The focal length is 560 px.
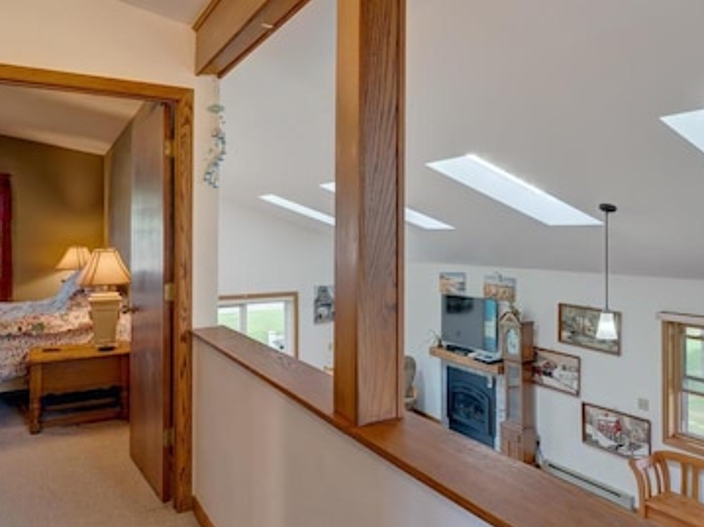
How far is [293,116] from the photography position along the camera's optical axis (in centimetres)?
412

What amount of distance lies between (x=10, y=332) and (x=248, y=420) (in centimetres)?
322

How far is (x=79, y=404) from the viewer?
4.38m

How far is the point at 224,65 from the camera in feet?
8.74

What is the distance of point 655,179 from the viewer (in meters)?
3.07

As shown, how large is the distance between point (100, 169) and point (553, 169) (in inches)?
219

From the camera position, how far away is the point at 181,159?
9.06 feet

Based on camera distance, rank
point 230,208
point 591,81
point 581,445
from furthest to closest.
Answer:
point 230,208 → point 581,445 → point 591,81

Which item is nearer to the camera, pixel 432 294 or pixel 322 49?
pixel 322 49

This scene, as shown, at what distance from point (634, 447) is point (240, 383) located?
439 cm

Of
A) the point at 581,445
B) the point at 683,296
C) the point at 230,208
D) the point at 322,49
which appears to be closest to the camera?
the point at 322,49

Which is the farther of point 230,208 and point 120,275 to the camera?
point 230,208

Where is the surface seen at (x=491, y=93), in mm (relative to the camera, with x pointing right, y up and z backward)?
(757, 917, -2941)

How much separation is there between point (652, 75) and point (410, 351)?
632 centimetres

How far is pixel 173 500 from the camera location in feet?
9.24

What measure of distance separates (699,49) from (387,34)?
1.40 m

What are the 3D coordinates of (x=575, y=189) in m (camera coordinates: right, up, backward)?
(1.52, 0.50, -3.63)

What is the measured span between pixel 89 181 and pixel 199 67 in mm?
4785

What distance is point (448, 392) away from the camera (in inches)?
294

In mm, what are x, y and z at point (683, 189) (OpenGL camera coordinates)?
(1929, 433, -3058)

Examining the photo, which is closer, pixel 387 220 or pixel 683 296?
pixel 387 220

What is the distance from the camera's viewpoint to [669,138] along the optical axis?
2613 mm

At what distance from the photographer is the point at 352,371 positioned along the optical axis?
136 centimetres
